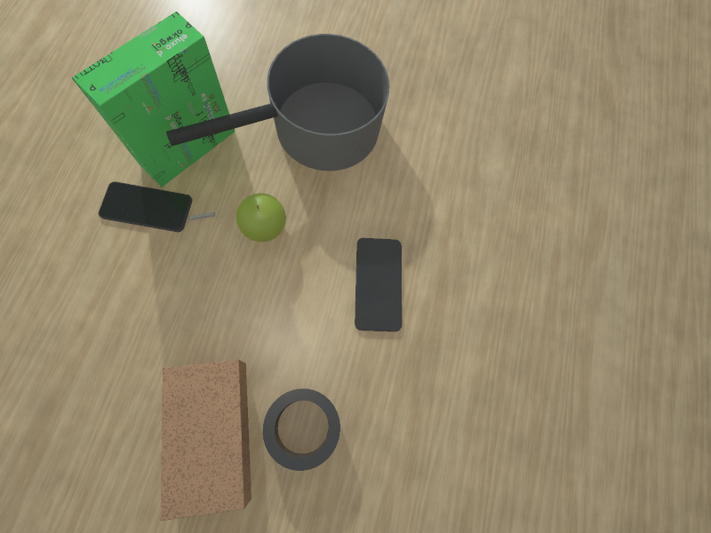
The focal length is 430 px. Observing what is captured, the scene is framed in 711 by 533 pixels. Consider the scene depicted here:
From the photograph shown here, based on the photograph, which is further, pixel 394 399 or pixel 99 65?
pixel 394 399

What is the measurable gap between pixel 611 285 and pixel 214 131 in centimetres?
71.1

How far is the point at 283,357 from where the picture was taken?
0.68 meters

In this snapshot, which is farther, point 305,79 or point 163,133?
point 305,79

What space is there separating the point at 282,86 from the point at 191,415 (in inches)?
22.32

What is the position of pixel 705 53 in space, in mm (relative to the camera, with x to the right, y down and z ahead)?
(758, -462, 934)

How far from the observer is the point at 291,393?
2.029ft

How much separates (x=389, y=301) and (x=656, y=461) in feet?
1.59

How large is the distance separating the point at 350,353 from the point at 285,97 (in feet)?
1.60

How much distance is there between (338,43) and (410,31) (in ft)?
0.75

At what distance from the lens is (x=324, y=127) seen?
31.69 inches

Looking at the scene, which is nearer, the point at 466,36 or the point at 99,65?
the point at 99,65

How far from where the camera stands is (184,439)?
0.58 m

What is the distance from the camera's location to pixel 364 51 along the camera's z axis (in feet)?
2.42

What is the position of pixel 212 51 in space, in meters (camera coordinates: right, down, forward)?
(-0.279, -0.420, 0.842)

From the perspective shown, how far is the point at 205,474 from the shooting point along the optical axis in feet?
1.86

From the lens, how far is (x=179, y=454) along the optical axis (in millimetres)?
573

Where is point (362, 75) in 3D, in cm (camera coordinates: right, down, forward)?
(1.2, -35.0, 79.0)

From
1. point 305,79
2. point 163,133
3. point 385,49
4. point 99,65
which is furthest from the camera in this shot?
point 385,49

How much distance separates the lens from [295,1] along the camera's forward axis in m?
0.89

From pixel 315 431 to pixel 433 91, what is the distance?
26.19 inches

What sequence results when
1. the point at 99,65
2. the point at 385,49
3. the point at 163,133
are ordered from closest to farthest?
the point at 99,65
the point at 163,133
the point at 385,49

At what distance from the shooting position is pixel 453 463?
0.65m
